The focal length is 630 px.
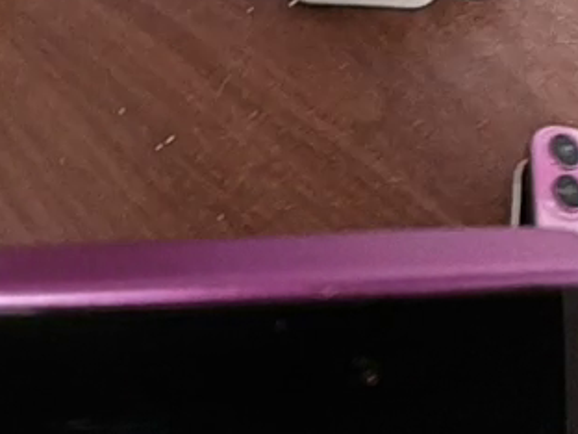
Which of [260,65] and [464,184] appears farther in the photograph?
[260,65]

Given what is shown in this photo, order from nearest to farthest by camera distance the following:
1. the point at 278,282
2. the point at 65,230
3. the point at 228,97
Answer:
the point at 278,282
the point at 65,230
the point at 228,97

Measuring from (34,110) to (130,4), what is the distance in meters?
0.073

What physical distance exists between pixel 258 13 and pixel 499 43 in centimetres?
11.7

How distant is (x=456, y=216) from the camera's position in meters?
0.253

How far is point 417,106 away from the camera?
27.2 cm

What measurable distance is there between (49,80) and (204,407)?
0.904 ft

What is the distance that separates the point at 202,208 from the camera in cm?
25.7

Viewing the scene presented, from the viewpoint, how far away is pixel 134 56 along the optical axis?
0.945 ft

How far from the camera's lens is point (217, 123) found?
0.272 meters

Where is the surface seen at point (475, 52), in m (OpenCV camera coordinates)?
(0.088, -0.078, 0.283)

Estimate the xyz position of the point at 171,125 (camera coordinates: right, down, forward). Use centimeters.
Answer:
(-5.2, -4.1, 27.2)

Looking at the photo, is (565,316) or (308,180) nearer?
(565,316)

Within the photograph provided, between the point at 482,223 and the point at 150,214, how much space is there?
0.450 feet

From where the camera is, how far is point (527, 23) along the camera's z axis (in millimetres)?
290

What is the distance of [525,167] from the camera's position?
24.6 centimetres

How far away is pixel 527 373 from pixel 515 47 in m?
0.272

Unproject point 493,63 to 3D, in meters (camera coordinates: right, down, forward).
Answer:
(0.096, -0.073, 0.281)

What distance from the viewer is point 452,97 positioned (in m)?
0.274

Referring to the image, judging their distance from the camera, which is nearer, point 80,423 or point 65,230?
point 80,423

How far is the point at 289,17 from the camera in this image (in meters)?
0.293

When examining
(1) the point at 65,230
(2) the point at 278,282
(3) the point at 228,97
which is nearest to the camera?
(2) the point at 278,282

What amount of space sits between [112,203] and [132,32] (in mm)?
92
